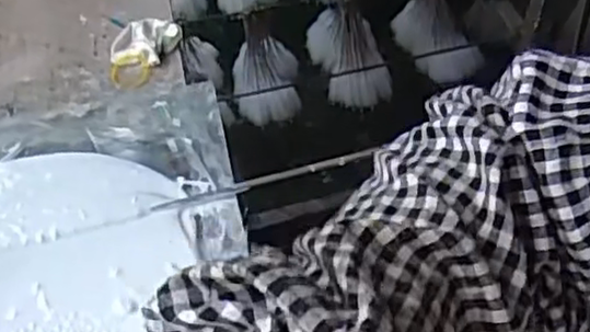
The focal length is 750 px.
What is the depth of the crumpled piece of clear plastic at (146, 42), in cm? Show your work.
Edges: (112, 42), (180, 42)
Physical span: about 5.6 cm
Span in the image = 180 - 112 = 68 px
Depth = focal length * physical span / span in the image = 750 * 5.6 / 68 = 61.8 cm
